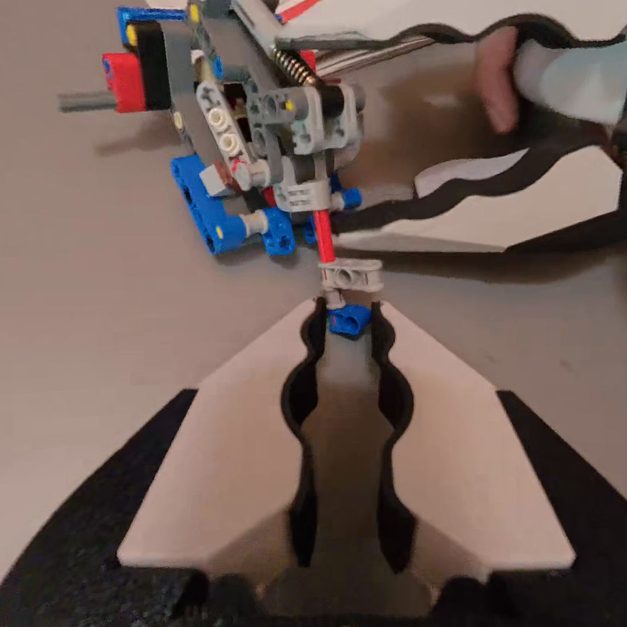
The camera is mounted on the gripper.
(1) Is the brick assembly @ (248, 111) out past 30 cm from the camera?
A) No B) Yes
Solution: A
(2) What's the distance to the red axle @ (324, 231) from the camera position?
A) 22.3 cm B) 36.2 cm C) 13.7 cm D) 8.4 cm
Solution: C
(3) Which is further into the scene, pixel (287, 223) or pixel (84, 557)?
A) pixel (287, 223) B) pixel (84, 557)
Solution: A
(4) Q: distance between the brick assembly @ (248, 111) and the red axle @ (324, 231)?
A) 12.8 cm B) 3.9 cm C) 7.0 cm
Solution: B
